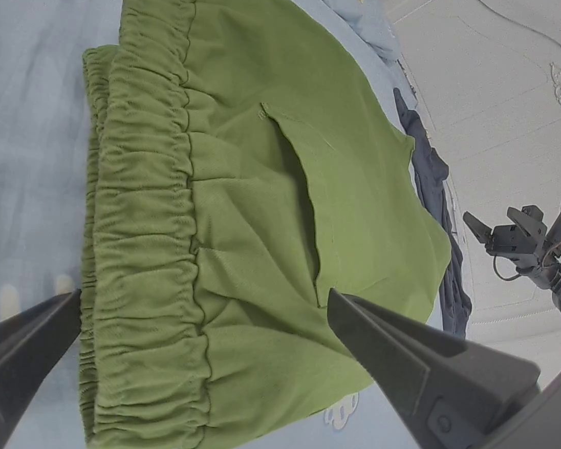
measured depth of the spot at (x=201, y=89): 9.7 centimeters.
the spot at (x=115, y=16) depth estimate: 9.5 centimeters.
camera proximity the spot at (x=165, y=140) vs the spot at (x=275, y=243): The spot at (x=165, y=140).
